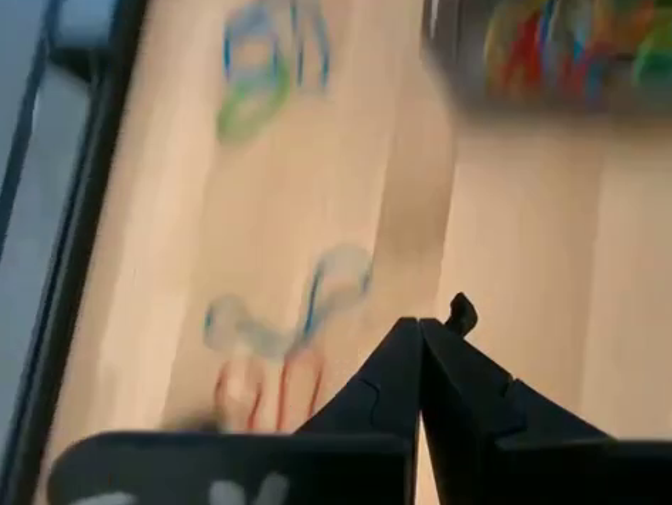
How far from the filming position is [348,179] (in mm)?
332

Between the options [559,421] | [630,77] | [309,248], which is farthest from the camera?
[309,248]

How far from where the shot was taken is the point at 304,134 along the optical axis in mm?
349

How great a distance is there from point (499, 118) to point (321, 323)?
0.606 ft

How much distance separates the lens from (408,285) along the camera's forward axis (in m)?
0.306

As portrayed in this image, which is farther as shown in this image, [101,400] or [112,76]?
[112,76]

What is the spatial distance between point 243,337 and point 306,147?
0.148 meters

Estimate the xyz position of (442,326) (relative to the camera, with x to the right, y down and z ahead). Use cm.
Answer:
(2.3, 1.6, 9.7)

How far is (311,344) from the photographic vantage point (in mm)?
320

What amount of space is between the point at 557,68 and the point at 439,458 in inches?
9.88

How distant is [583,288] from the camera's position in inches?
10.73

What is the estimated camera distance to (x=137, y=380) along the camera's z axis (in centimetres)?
35.7

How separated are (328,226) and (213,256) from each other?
93mm

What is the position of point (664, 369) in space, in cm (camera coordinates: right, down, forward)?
(18.9, 6.7, 25.2)

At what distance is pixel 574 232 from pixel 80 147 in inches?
15.29

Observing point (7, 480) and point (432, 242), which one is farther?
point (7, 480)

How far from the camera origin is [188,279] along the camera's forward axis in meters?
0.359

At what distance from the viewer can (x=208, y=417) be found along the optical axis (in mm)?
334

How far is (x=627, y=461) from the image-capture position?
3.3 cm

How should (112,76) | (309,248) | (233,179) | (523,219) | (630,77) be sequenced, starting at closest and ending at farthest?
(630,77), (523,219), (309,248), (233,179), (112,76)

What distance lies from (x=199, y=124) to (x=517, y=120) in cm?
24.5

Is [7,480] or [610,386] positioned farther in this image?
[7,480]

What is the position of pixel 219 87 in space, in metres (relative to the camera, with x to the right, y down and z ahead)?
(-0.094, -0.134, 0.379)
